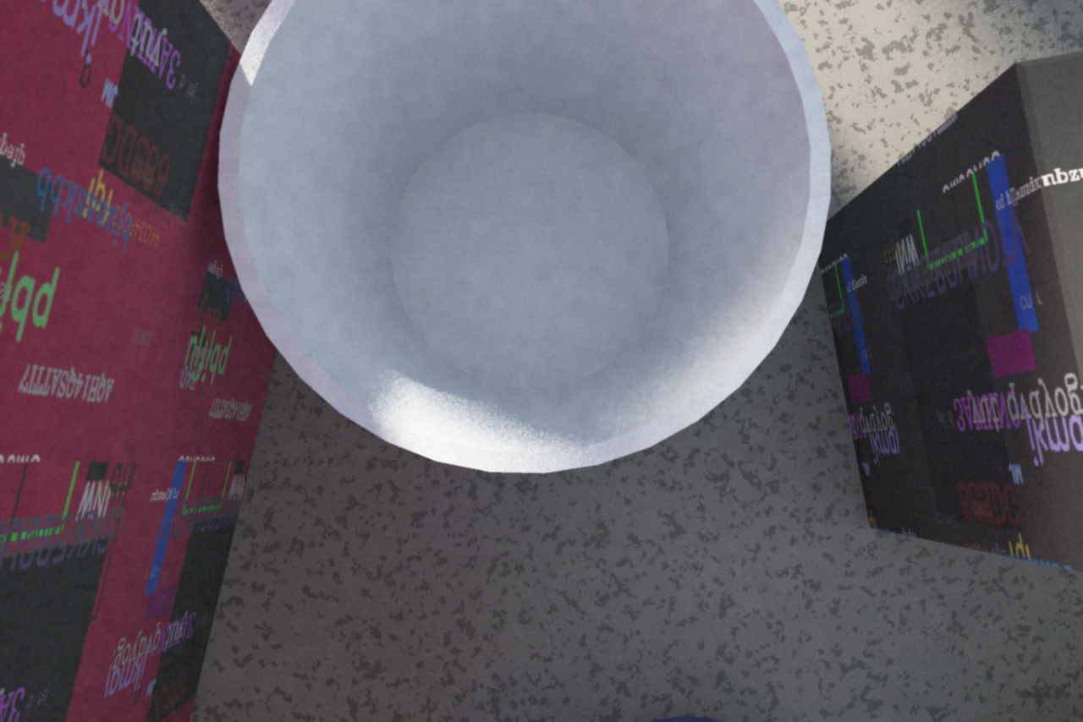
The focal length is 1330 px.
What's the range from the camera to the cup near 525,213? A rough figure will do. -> approx. 277 mm
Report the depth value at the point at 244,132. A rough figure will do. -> approx. 199 mm
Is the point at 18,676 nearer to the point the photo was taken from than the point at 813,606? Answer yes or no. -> yes
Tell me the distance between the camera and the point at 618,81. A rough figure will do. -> approx. 253 mm
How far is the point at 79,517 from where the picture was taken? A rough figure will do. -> approx. 179 mm
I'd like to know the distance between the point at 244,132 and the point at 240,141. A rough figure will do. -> approx. 2 mm
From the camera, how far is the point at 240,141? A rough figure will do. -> approx. 198 mm
